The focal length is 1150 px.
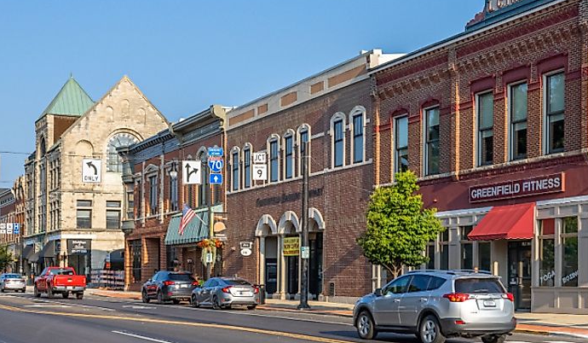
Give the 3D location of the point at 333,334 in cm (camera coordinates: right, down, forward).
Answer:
(96, 392, 2794)

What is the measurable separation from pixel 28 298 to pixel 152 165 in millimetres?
16862

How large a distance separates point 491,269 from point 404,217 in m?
3.68

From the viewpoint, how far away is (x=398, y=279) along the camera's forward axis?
84.6 feet

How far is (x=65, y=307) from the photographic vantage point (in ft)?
159

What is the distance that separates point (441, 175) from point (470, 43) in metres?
5.30

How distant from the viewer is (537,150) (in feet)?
122

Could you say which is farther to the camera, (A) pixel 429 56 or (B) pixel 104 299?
(B) pixel 104 299

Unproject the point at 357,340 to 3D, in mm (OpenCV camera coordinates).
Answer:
(1426, 3770, 25942)

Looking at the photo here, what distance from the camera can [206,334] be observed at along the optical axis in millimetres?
27786

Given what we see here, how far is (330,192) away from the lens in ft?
170

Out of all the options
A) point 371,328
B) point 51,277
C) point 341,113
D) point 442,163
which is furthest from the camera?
point 51,277

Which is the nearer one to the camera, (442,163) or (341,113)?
(442,163)

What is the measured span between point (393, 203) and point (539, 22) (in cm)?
783

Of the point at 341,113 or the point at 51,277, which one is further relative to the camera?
the point at 51,277

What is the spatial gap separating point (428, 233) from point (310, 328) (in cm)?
949

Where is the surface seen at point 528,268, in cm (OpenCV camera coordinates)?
(775, 319, 3798)

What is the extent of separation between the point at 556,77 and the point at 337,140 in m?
16.4

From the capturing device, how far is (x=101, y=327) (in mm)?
31860

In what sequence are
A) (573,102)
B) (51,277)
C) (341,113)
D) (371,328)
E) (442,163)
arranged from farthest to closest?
(51,277), (341,113), (442,163), (573,102), (371,328)

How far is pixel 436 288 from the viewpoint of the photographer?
2391cm

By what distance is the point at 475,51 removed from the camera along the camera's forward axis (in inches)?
1588

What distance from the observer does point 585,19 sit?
34.2 m
